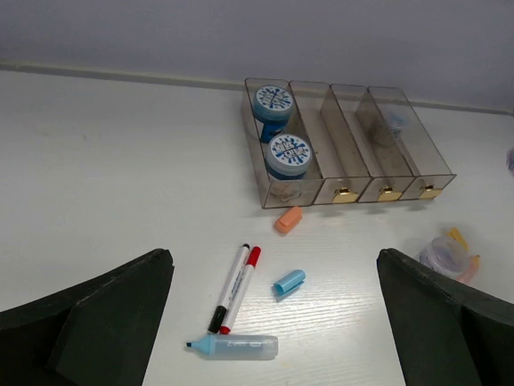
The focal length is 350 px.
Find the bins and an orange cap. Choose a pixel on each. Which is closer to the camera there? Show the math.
Bins: at (421, 151), depth ≈ 60.8 cm
Orange cap: at (288, 218), depth ≈ 49.5 cm
Comparison: 49.5 < 60.8
Closer: orange cap
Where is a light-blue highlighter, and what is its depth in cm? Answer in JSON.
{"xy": [233, 346], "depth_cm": 38.7}
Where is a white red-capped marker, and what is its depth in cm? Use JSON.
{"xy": [240, 285], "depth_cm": 43.3}
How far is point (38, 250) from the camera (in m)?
0.405
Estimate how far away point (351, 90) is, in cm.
65.4
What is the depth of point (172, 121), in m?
0.566
